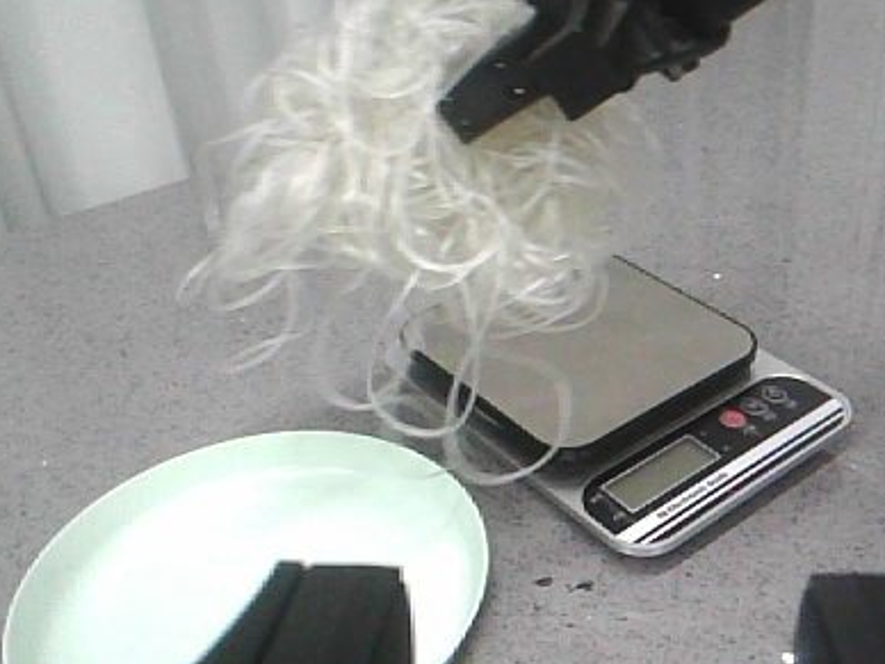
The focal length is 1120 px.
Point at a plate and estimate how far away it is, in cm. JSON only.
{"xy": [131, 594], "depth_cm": 45.7}
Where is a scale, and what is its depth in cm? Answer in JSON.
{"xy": [687, 420], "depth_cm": 51.8}
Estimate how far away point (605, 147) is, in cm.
38.6
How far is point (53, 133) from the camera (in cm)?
74.4
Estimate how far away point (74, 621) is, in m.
0.440
